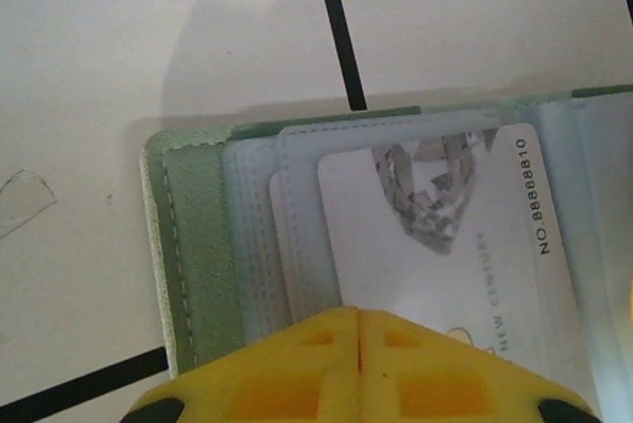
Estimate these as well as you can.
Operator: Pick the item nearer the photo's left edge: the grey-green wallet at <195, 245> or the white glossy credit card at <453, 238>?
Robot: The grey-green wallet.
Operator: To decrease the gap between the grey-green wallet at <195, 245> and the white glossy credit card at <453, 238> by moving only the grey-green wallet at <195, 245>, do I sweep it right or left in the image?
Robot: Right.
